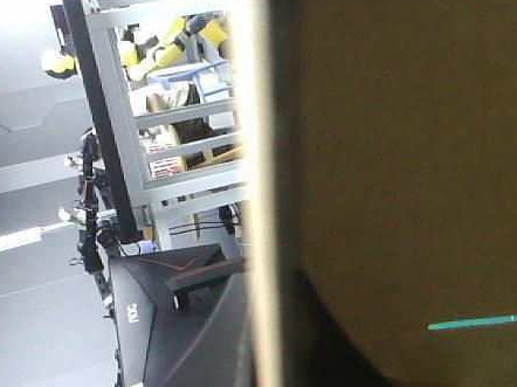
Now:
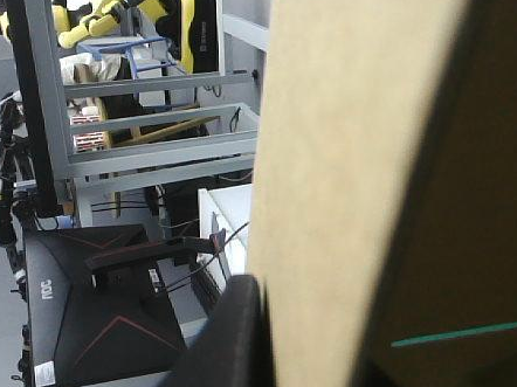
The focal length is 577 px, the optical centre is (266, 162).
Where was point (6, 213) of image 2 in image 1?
[92, 242]
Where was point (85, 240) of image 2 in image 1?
[166, 263]
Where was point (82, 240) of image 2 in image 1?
[163, 263]
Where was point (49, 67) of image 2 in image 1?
[119, 101]
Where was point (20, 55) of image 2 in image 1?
[91, 92]
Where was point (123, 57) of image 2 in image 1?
[191, 84]
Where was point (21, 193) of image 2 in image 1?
[104, 222]
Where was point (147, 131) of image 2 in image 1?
[219, 152]
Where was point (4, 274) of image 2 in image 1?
[96, 301]
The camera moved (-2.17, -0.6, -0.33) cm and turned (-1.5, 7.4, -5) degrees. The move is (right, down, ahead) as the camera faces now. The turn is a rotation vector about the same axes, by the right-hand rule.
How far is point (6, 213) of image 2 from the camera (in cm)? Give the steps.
Match in image 1: (92, 242)
Lens distortion: small
With the camera's turn undone = (92, 242) rotated by (1.5, -7.4, 5) degrees = (2, 211)
Shift in x = 2 − 6 = -4 px, too small to triangulate
Depth by eye ≈ 213.9 cm
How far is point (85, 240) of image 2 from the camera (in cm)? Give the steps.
Match in image 1: (166, 263)
Lens distortion: small
With the camera's turn undone = (166, 263) rotated by (1.5, -7.4, 5) degrees = (80, 238)
Shift in x = 80 − 85 = -5 px, too small to triangulate
Depth by eye ≈ 200.9 cm
